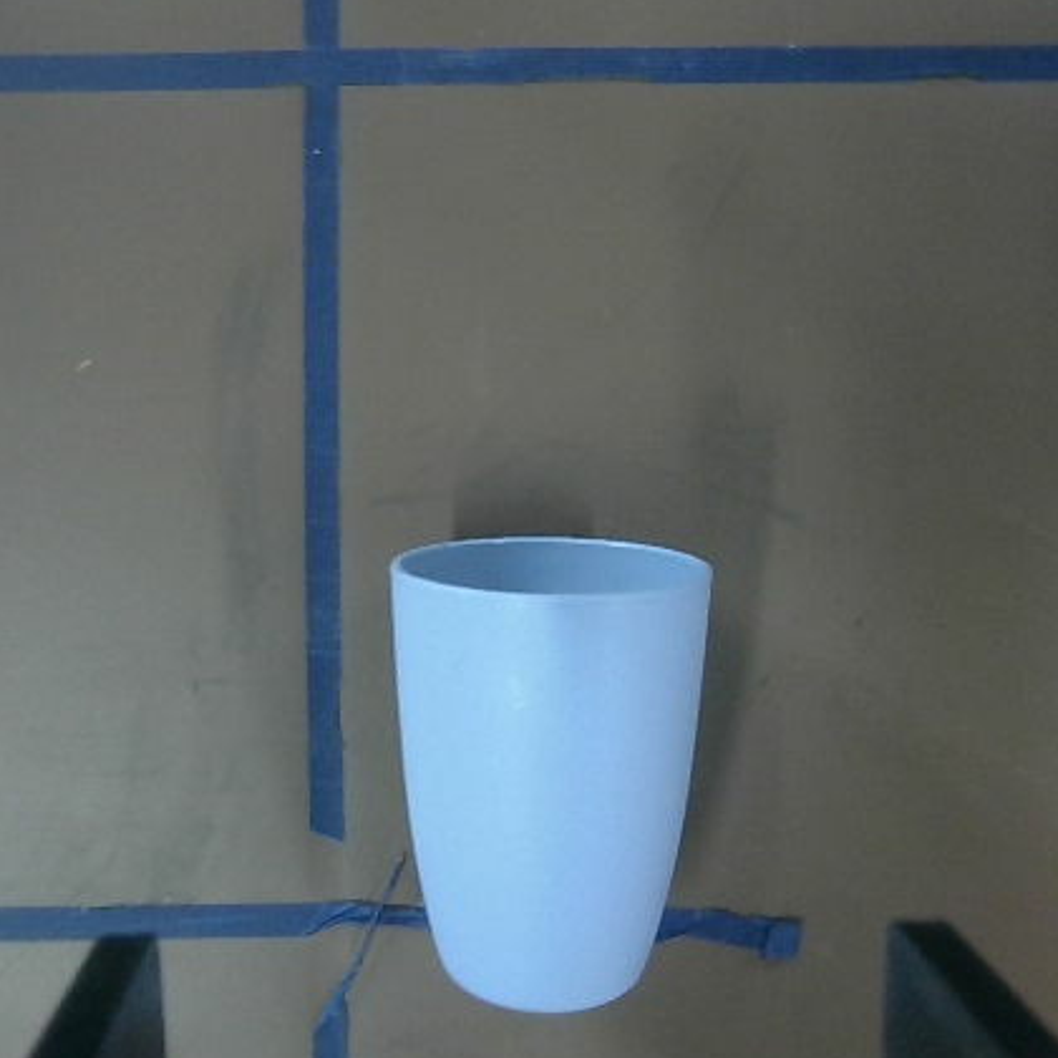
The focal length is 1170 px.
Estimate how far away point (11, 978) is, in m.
0.334
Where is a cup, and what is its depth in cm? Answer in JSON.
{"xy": [550, 653], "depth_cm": 25.8}
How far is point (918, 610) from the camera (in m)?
0.329
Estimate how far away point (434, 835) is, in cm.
28.3
